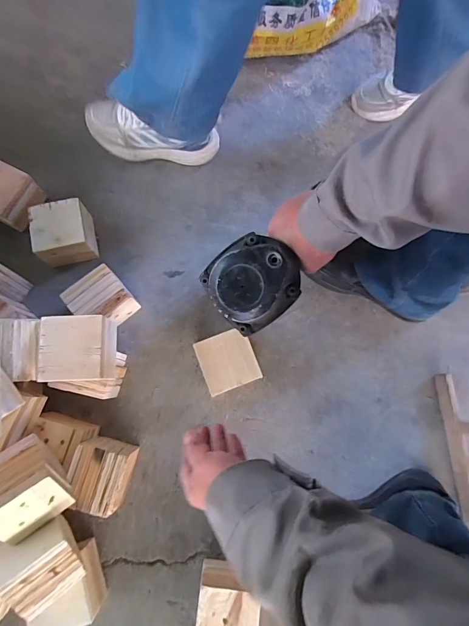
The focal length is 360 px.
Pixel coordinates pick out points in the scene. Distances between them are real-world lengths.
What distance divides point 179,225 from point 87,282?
21.4 cm

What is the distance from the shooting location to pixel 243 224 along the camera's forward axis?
0.739m

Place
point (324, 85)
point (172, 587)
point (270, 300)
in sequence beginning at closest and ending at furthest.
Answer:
point (270, 300) → point (172, 587) → point (324, 85)

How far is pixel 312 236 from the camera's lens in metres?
0.414

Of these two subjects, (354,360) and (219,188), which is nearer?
(354,360)

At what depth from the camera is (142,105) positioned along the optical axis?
1.880ft

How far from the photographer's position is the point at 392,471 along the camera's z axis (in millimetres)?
643

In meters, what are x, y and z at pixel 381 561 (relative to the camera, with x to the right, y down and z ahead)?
(0.108, 0.183, 0.265)

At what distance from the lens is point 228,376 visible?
1.941 ft

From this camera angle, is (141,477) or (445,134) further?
(141,477)

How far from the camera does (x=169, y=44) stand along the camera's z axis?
45.8 centimetres

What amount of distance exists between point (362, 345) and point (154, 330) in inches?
15.66

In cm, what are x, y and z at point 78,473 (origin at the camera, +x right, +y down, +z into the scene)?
(-24.4, 25.0, 56.1)

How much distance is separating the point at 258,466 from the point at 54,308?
49.7 centimetres

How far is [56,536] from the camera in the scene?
0.503 metres

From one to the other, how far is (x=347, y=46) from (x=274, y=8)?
0.831 ft

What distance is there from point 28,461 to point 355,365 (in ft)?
1.799

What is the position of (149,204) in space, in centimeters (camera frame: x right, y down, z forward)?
(-17.3, -22.0, 72.7)

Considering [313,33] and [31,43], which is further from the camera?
[31,43]

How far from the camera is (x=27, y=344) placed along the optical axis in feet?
1.733

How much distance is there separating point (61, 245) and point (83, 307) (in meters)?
0.128

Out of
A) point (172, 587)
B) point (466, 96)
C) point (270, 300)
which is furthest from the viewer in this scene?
point (172, 587)

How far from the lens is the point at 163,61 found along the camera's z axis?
1.573 feet
